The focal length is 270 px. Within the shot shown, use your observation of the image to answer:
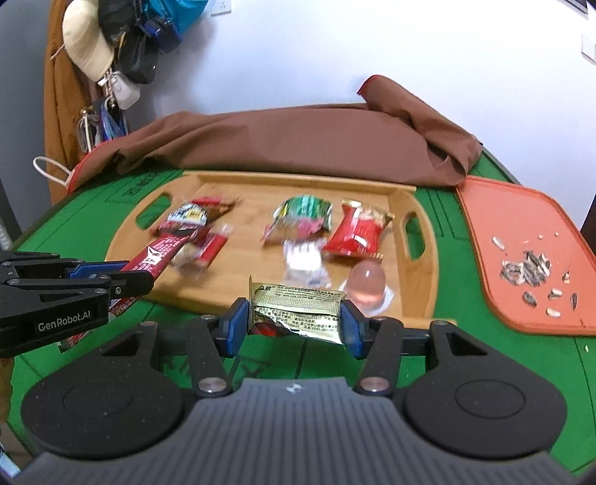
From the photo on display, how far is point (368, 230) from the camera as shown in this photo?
0.27 m

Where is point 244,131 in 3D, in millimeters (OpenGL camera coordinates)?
(-90, 193, -478)

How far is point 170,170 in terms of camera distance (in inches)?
20.69

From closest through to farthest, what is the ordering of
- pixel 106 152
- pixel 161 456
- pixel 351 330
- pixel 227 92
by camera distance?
pixel 161 456, pixel 351 330, pixel 106 152, pixel 227 92

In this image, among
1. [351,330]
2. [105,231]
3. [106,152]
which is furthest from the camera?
[106,152]

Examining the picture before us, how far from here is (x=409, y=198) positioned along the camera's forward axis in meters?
0.34

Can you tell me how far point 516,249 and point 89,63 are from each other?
1.06 metres

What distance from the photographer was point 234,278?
26.6 centimetres

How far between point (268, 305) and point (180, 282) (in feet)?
0.52

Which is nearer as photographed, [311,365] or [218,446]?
[218,446]

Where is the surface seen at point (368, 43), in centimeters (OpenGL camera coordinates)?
(23.8, 62.5, -71.3)

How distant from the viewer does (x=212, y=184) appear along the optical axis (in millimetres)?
434

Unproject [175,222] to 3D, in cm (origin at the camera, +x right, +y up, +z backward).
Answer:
(-14.3, 1.8, -31.5)

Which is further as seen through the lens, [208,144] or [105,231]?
[208,144]

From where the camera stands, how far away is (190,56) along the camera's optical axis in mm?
861

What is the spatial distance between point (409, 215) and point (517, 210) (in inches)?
9.79

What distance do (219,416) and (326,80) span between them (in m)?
0.97

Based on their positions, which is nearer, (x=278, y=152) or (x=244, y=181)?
(x=244, y=181)

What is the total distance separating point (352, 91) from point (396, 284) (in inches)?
31.09

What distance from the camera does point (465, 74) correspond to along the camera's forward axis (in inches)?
26.42

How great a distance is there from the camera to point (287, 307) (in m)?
0.14

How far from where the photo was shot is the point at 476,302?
23.8 cm

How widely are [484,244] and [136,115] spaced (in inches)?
54.51
